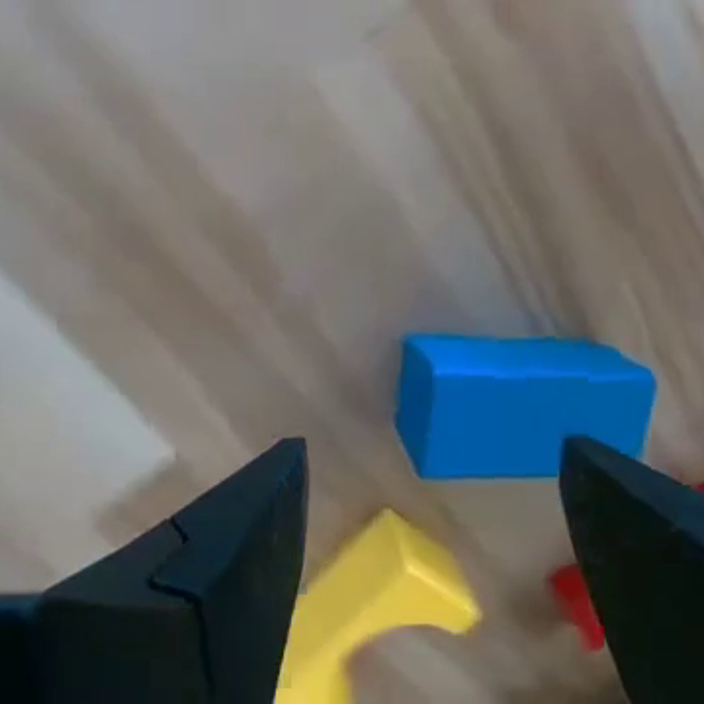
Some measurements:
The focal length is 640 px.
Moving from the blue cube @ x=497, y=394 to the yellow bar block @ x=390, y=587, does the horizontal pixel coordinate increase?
no
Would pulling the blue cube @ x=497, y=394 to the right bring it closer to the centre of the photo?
no
